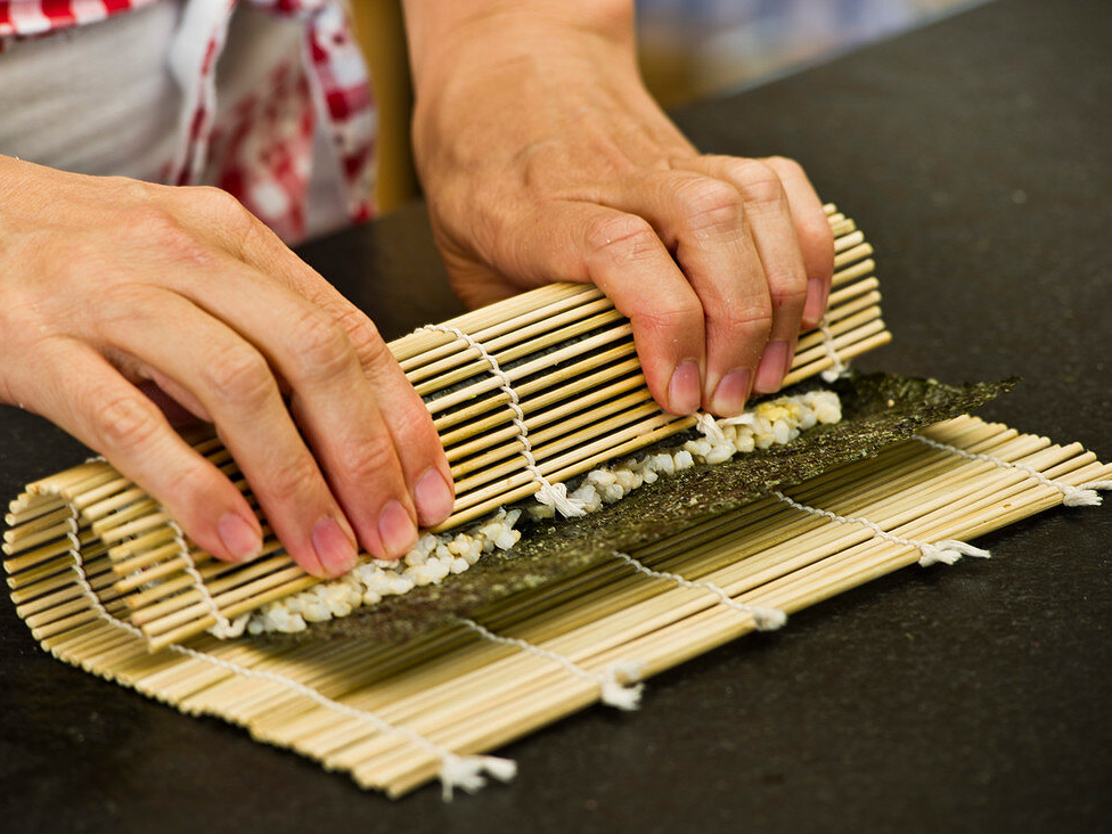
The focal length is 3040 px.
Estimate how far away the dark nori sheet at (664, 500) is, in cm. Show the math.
Opposite edges: (337, 635), (935, 378)
Real size ≈ 19.4 cm
Size in the image = √((935 − 337)² + (635 − 378)²) = 651 px
Distance from the camera = focal length × real size ÷ size in the image = 3040 × 19.4 ÷ 651 = 90.6 cm
